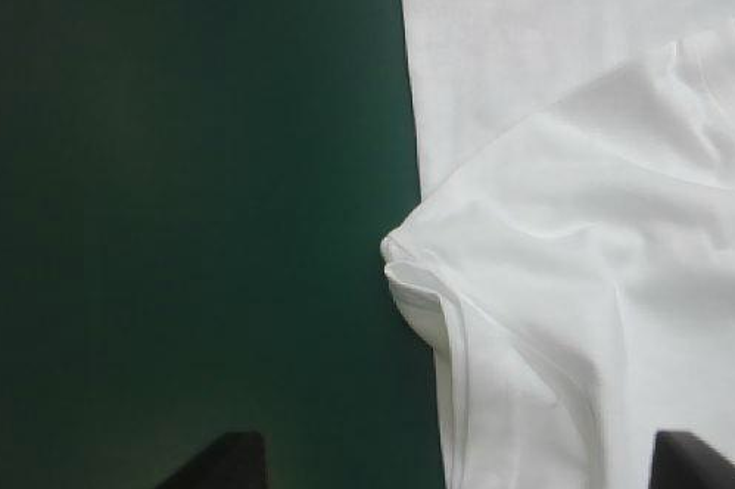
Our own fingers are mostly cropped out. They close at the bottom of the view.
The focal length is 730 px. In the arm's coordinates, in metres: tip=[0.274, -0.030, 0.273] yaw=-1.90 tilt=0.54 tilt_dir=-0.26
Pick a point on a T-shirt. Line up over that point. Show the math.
T-shirt: at (688, 249)
Going straight down, the gripper lands at: (481, 442)
Offset right in the image ≈ 0.094 m
Offset up in the image ≈ 0.080 m
Image right, in the arm's axes = (cos(yaw), sin(yaw)) = (cos(-1.90), sin(-1.90)) = (-0.323, -0.946)
Image up, in the arm's axes = (-sin(yaw), cos(yaw)) = (0.946, -0.323)
Move = offset right × image right + offset up × image up = 0.094 × (-0.323, -0.946) + 0.080 × (0.946, -0.323) = (0.045, -0.115) m
New position = tip + move = (0.274, -0.030) + (0.045, -0.115) = (0.319, -0.145) m
Length of the move = √(0.045² + (-0.115)²) = 0.123 m
Already lined up (within 0.02 m)? 0.123 ≥ 0.02, so no
